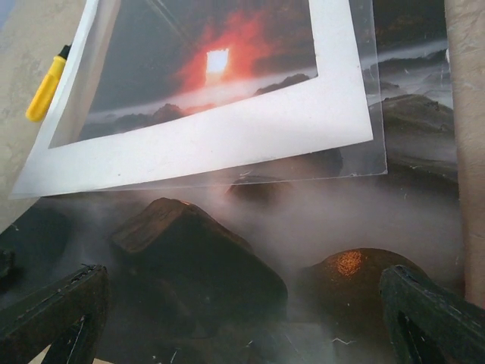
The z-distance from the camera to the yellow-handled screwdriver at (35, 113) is thirteen inches.
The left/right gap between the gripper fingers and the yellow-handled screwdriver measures ten inches to the left.
